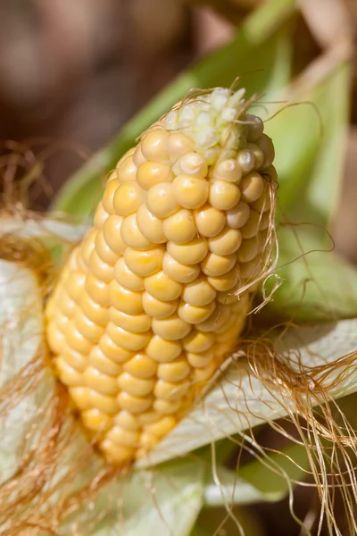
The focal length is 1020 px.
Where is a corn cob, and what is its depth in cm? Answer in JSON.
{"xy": [164, 273], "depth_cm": 22.8}
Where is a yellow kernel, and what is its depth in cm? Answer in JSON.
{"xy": [128, 338], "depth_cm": 24.1}
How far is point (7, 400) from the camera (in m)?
0.27
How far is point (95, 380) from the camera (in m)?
0.26
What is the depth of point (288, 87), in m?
0.34
